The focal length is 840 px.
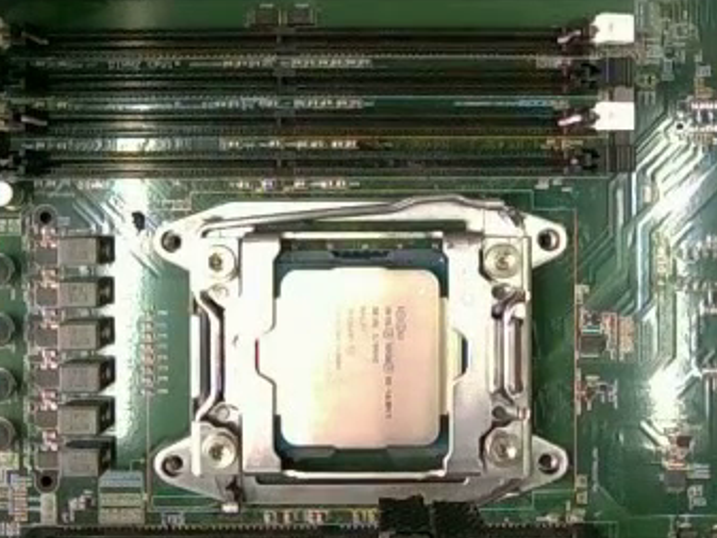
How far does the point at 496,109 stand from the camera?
0.679 ft

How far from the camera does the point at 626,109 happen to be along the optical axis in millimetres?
190

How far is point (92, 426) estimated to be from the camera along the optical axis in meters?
0.208

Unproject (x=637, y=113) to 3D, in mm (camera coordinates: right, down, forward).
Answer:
(71, -39, 209)

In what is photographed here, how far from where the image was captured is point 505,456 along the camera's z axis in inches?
8.21

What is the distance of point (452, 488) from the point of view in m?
0.211

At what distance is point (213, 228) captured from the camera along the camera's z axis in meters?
0.209

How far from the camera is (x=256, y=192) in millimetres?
210

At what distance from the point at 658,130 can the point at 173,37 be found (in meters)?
0.124

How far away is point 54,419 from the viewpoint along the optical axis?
213mm

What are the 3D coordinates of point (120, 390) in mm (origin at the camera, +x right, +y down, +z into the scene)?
(-59, 30, 214)

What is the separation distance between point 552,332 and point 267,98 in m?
0.092

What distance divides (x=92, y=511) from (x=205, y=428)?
0.122 ft

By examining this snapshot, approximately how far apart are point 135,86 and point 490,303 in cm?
10.3

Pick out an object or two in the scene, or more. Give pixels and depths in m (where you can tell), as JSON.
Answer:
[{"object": "cpu cover", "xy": [358, 258], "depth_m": 0.208}, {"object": "thin wire lever", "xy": [339, 211]}]
